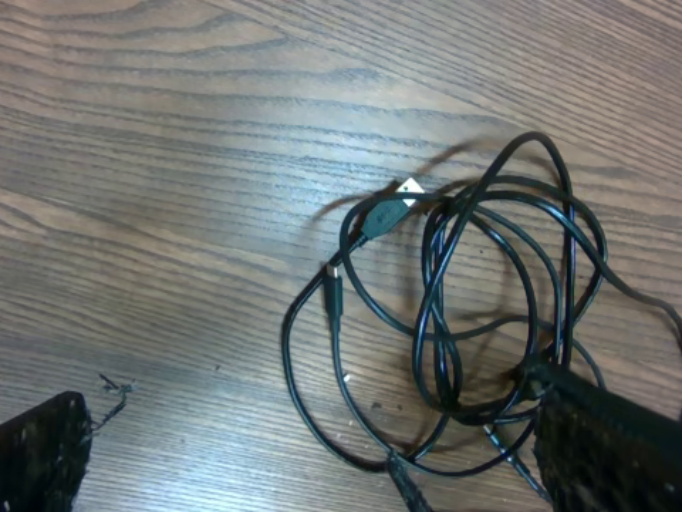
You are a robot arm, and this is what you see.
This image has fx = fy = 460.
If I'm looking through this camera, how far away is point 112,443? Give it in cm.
25.2 centimetres.
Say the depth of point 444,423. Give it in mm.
294 millimetres.
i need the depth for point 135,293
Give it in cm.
24.5 centimetres.
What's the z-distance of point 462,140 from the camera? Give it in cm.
28.0 centimetres.
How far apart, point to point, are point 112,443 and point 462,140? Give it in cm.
26.7 centimetres.
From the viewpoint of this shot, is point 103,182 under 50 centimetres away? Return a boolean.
True
